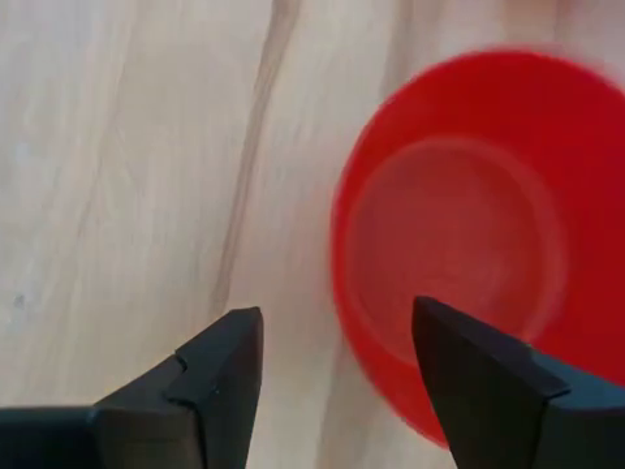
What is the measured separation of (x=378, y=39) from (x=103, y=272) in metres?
0.140

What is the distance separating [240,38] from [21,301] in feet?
0.406

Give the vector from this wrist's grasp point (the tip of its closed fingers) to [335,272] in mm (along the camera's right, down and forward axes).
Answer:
(3, -6, 46)

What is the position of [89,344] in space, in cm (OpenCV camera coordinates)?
(-7.8, 3.9, 14.4)

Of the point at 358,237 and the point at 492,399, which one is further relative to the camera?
the point at 358,237

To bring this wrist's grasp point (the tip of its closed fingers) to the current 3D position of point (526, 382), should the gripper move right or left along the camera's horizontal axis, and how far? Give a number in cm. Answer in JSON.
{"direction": "right", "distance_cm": 2.6}

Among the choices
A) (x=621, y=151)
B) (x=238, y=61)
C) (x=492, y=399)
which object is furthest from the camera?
(x=238, y=61)

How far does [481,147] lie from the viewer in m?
0.164

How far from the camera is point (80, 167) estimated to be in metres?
0.146

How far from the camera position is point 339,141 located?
16.7cm

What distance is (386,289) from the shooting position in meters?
0.163

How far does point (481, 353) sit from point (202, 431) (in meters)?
0.048

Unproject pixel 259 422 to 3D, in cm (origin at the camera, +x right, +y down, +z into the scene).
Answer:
(-2.0, 7.0, 15.5)

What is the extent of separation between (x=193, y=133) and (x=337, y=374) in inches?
4.19

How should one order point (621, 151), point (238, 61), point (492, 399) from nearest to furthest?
1. point (492, 399)
2. point (621, 151)
3. point (238, 61)

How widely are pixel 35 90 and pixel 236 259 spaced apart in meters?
0.093

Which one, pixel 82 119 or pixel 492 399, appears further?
pixel 82 119

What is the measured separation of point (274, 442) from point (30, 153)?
0.447 feet

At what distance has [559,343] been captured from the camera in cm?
15.6

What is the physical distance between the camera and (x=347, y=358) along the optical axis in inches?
6.43

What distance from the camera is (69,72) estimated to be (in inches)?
5.78

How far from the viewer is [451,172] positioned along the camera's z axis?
167 mm

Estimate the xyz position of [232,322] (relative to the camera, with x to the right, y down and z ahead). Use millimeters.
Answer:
(-17, 19, 90)

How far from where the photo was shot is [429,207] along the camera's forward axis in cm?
16.6

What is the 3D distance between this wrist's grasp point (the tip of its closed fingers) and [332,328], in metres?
0.055

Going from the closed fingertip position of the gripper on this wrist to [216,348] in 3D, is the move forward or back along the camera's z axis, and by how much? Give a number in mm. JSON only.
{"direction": "back", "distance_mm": 33}
